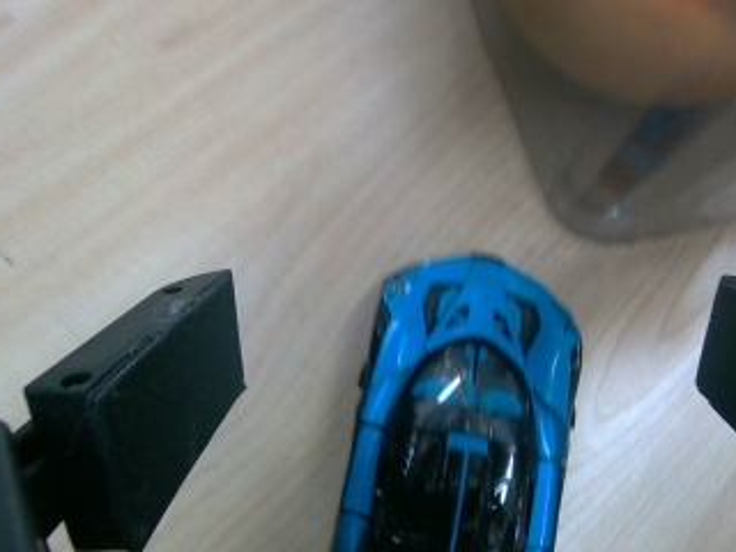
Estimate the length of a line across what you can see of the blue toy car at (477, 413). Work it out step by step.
True size ~ 6.2 cm
Edges: (364, 396), (568, 428)
Size in pixels = sqrt((568 - 364)**2 + (428 - 396)**2) = 206 px
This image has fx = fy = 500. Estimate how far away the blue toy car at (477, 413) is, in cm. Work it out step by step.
Distance from the camera = focal length * true size / size in pixels = 500 * 6.2 / 206 = 15.0 cm
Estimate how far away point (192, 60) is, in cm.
20.5
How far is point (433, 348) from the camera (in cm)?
15.2
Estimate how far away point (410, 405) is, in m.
0.15
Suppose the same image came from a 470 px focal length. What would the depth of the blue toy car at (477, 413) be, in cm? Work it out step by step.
Distance from the camera = focal length * true size / size in pixels = 470 * 6.2 / 206 = 14.1 cm
